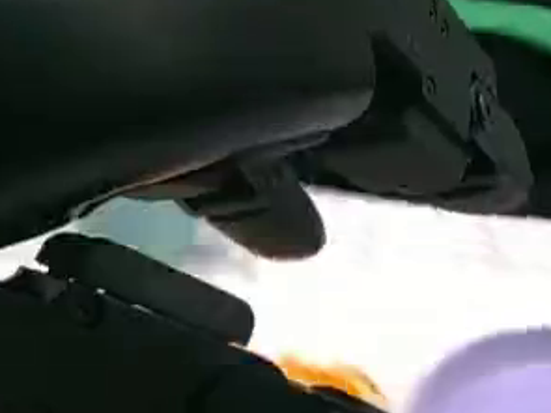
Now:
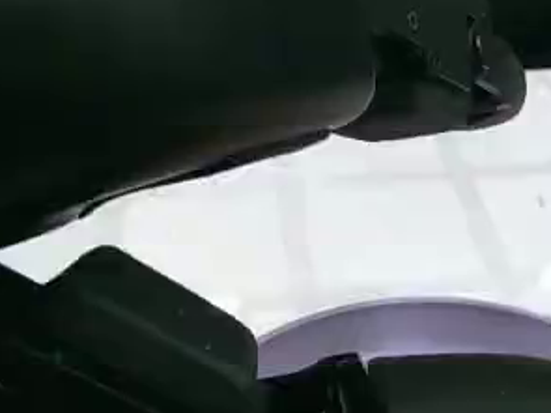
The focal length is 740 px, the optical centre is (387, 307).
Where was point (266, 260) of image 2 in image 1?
[484, 306]
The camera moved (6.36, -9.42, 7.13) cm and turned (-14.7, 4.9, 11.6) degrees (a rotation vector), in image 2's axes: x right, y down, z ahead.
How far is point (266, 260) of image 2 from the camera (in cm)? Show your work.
Same point in image 1: (484, 306)
Lens distortion: small
Without the rotation = (484, 306) rotated by (14.7, -4.9, -11.6) degrees = (401, 100)
Shift in y = 100 - 260 = -160 px
Pixels from centre = 100 - 307 = -207 px
Depth = (focal length × move down - pixels from centre × move ahead) / shift = (740 × (-9.42) - (-207) × 7.13) / (-160) = (-6970.8 - (-1475.91)) / (-160) = -5494.89 / (-160) = 34.3 cm
